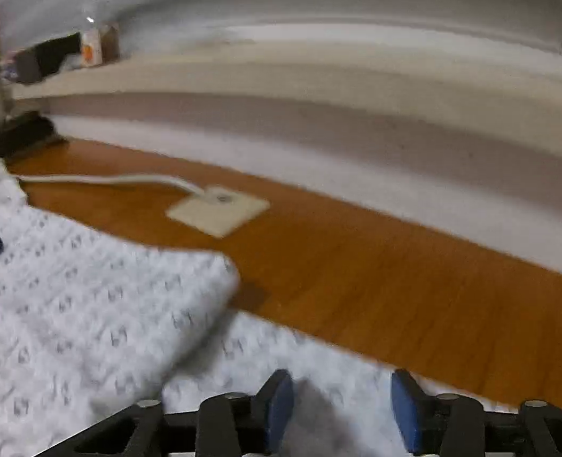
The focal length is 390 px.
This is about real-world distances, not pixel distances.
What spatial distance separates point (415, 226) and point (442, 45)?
0.533 ft

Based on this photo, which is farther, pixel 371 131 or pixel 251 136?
pixel 251 136

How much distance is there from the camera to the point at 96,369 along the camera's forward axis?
0.16 metres

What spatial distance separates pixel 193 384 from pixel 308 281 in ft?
0.32

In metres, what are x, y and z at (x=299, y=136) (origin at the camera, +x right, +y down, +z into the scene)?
(0.014, -0.074, 0.319)

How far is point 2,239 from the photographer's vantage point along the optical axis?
28.6 centimetres

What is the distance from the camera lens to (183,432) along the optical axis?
0.08m

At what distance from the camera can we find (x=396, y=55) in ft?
0.86

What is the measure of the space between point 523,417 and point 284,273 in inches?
6.92

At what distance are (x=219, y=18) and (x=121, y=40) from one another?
0.463 feet

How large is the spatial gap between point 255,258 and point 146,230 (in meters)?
0.10

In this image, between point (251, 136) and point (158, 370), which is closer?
point (158, 370)

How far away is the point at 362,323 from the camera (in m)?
0.20

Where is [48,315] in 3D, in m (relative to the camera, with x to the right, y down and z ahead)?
(-0.134, 0.043, 0.197)

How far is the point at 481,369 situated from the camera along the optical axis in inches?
6.36

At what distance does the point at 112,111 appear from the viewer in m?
0.49

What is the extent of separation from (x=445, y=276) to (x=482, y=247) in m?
0.05

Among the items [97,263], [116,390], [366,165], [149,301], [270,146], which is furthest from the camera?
[270,146]

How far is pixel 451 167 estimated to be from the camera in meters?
0.25

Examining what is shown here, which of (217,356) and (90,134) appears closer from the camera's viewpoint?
(217,356)

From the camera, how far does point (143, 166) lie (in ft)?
1.37

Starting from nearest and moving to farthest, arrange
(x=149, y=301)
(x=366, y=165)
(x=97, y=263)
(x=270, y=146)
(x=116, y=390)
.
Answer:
(x=116, y=390) < (x=149, y=301) < (x=97, y=263) < (x=366, y=165) < (x=270, y=146)

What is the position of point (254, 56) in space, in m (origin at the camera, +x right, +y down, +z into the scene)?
(-0.023, -0.130, 0.285)
